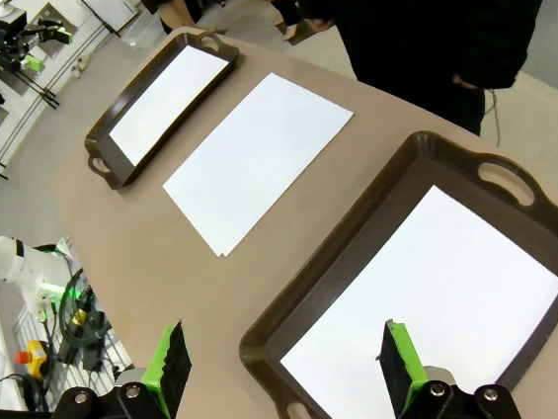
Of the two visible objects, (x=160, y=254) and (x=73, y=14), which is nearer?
(x=160, y=254)

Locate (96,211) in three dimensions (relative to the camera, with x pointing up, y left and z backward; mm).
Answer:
(-2, 402, -716)

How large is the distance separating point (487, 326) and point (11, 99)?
483.1 centimetres

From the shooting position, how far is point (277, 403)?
1.216 ft

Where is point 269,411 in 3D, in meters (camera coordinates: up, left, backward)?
(-0.253, 0.013, -0.399)

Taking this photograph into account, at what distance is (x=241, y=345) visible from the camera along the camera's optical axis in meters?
0.424

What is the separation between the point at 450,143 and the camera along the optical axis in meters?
0.426

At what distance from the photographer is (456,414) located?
0.079m

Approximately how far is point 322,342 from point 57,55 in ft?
15.027

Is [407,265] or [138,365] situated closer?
[407,265]

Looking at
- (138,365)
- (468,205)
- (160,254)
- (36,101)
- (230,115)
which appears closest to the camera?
(468,205)

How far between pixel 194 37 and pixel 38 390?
1023mm

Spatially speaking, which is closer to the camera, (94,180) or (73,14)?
(94,180)

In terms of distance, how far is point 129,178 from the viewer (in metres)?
0.677

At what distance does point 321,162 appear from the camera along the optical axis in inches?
20.63

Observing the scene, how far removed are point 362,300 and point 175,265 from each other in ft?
1.009

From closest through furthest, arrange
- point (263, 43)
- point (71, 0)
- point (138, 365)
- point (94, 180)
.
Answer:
point (138, 365) → point (94, 180) → point (263, 43) → point (71, 0)

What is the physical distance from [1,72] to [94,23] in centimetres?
128.6

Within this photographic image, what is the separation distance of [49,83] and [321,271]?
4.560m

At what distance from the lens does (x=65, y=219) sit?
766 mm

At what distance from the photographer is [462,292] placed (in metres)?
0.365

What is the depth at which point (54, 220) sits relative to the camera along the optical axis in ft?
8.066

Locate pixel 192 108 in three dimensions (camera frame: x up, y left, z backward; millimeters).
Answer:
(205, 175, -688)
